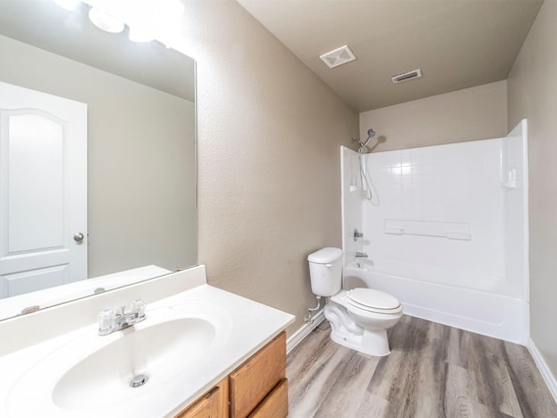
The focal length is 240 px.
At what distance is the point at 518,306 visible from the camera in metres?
2.05

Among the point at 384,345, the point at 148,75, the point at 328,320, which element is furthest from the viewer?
the point at 328,320

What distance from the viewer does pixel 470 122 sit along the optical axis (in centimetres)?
273

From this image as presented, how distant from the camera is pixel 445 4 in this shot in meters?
1.53

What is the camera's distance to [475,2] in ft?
5.00

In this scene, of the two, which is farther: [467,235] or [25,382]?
[467,235]

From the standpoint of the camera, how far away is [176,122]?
1210 mm

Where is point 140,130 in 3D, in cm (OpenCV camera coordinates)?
(-63, -36, 110)

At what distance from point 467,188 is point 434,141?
638mm

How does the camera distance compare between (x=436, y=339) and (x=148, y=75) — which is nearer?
(x=148, y=75)

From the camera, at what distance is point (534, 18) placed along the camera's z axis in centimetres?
167

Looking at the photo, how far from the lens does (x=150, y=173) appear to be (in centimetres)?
114

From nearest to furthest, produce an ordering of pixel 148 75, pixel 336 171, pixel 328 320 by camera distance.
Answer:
pixel 148 75 < pixel 328 320 < pixel 336 171

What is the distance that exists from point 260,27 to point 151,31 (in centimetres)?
84

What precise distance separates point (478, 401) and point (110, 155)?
7.71ft

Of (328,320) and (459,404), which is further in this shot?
(328,320)

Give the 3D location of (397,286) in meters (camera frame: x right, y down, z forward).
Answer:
(1.23, 0.80, 2.58)

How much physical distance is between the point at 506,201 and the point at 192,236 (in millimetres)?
2979

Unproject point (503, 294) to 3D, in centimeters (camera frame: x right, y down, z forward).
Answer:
(190, 73, 214)

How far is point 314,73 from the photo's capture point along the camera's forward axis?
7.44 ft

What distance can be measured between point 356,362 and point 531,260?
1.57 metres

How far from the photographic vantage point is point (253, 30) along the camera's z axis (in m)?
1.60

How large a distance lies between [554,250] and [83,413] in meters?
2.33
